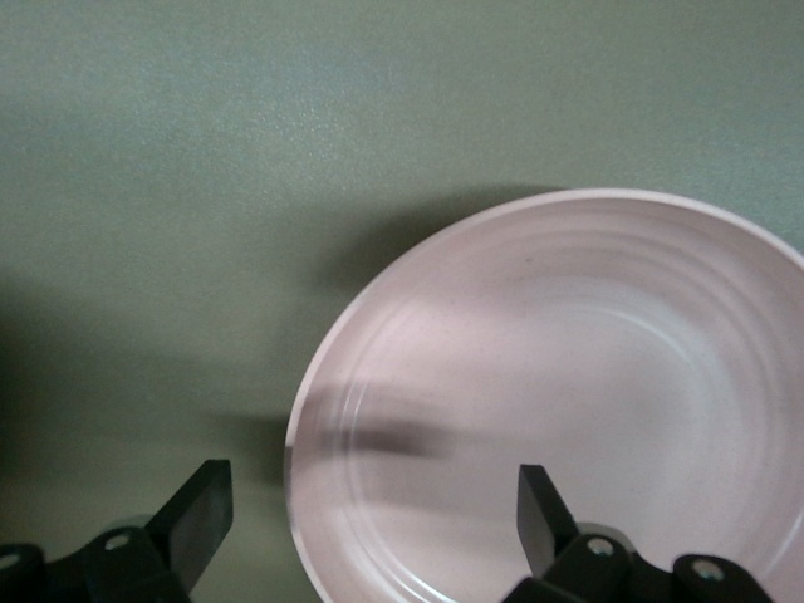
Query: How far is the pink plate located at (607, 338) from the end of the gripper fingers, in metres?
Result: roughly 0.099m
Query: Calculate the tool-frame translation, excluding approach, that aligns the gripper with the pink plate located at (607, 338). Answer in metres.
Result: right 0.084m / up 0.049m
